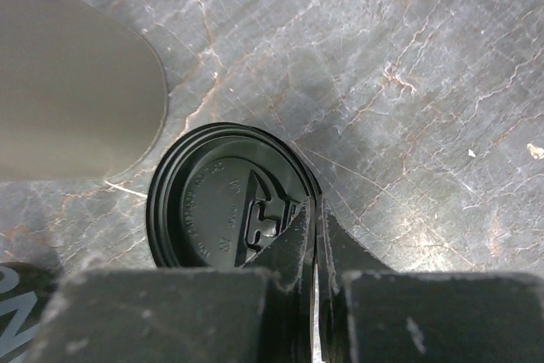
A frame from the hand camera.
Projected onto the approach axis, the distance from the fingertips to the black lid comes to 2.7cm.
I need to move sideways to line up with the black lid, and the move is 4.3cm to the left.
